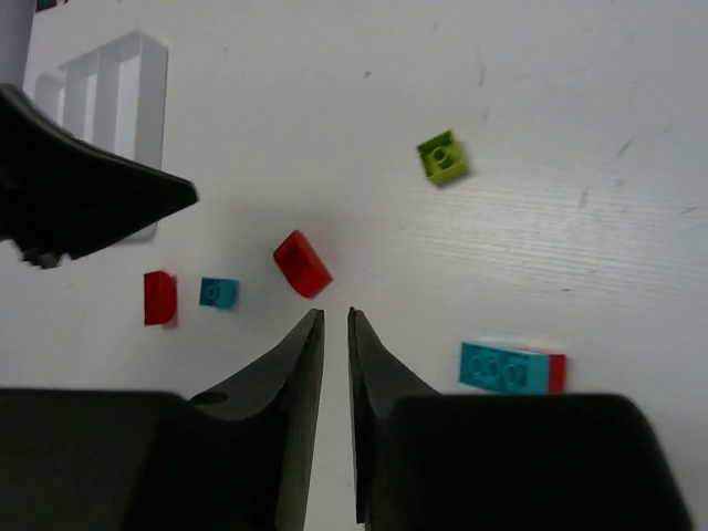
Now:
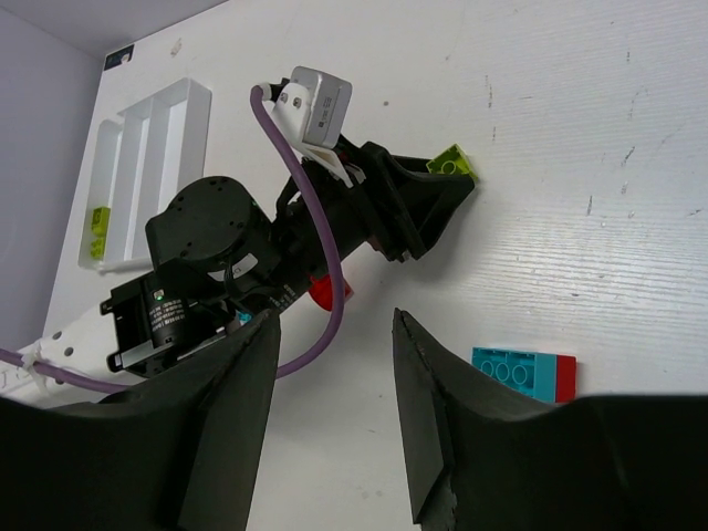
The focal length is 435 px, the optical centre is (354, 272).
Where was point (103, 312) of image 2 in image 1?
moved
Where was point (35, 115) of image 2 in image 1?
out of view
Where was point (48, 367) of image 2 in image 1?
moved
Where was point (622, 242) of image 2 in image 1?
[615, 238]
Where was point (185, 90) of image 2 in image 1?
[137, 45]
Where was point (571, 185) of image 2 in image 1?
[565, 175]
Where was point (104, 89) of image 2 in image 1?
[38, 35]
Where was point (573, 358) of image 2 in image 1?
[563, 357]
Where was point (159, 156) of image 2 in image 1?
[111, 120]
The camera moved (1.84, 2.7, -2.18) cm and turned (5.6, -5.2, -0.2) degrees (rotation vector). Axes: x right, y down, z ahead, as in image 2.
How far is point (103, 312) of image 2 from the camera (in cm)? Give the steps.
Same point in image 1: it moved, so can't triangulate
Depth ≈ 31.3 cm
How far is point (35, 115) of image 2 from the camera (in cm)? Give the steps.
Same point in image 1: out of view, so can't triangulate
Depth ≈ 82.4 cm
